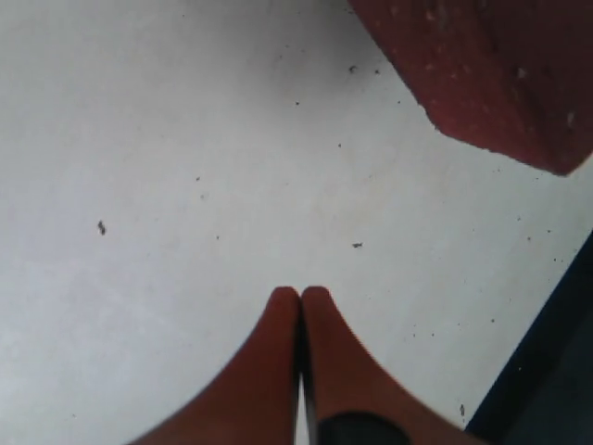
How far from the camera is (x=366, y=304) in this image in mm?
234

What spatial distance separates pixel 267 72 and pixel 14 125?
0.10 metres

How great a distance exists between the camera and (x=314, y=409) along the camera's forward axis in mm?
70

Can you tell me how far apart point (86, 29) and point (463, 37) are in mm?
130

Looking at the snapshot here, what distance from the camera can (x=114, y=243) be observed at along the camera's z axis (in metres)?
0.19

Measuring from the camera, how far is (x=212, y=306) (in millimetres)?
210

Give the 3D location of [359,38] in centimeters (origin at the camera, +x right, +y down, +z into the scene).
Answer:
(2.7, -6.8, 19.1)

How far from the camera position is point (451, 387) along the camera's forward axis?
0.27 metres

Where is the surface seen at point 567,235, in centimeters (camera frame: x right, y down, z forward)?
(15.1, 1.9, 25.6)

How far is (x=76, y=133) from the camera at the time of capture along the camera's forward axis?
173 millimetres

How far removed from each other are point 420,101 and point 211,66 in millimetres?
83

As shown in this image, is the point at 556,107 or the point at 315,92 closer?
the point at 556,107

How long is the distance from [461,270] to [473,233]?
21 millimetres

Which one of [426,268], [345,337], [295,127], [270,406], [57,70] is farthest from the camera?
[426,268]

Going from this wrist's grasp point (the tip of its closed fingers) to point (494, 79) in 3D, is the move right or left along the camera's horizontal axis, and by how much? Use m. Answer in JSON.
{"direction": "right", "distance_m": 0.043}

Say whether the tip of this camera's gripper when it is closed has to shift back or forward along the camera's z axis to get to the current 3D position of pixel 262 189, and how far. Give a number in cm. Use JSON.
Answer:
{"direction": "forward", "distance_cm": 8.0}

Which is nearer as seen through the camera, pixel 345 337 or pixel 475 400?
pixel 345 337

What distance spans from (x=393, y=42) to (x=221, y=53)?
0.08 metres

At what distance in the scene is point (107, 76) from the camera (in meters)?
0.17

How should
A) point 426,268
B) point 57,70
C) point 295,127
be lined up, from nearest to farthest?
1. point 57,70
2. point 295,127
3. point 426,268

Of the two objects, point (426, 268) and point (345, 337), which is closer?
point (345, 337)

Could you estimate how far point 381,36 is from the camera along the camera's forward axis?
0.13 m

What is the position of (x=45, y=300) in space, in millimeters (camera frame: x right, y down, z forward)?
(-101, 40, 187)

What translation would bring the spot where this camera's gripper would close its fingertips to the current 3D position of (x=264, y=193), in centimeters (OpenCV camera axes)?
(-1.5, -3.6, 8.1)

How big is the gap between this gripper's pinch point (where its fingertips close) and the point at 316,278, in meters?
0.10

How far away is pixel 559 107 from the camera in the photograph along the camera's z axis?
4.04 inches

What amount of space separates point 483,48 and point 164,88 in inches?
4.76
